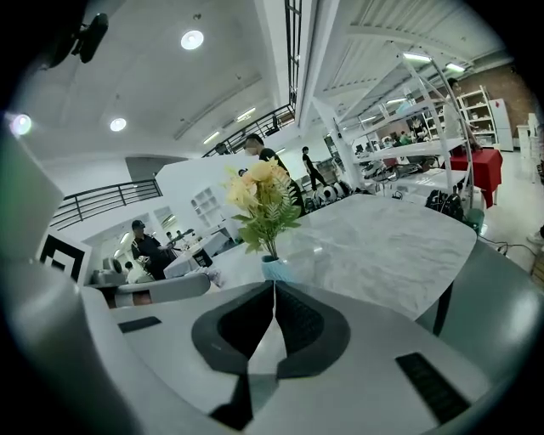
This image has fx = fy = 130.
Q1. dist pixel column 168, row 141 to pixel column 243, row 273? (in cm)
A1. 690.0cm

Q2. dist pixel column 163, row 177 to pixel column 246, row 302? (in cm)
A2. 543.4cm

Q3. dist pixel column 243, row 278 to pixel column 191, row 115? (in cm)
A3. 648.1cm

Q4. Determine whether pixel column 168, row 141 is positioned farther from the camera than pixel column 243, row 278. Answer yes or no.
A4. Yes

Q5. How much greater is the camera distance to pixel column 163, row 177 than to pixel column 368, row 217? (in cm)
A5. 315.3cm

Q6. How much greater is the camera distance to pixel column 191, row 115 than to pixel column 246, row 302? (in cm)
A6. 372.8cm

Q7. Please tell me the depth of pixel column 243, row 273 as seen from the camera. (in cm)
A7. 46.6cm

